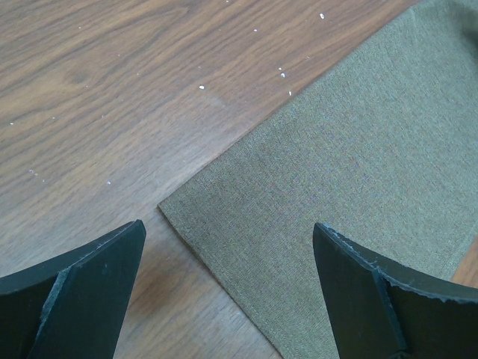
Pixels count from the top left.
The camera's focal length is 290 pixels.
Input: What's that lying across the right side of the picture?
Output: A grey-green cloth
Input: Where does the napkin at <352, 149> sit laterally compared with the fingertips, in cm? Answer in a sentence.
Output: Measured sideways from the fingers, the position of the napkin at <352, 149> is 11.6cm right.
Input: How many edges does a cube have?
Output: Twelve
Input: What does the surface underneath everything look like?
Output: Brown wood grain with a few pale specks
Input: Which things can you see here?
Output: A grey-green cloth, a wood-grain surface and two dark gripper fingers
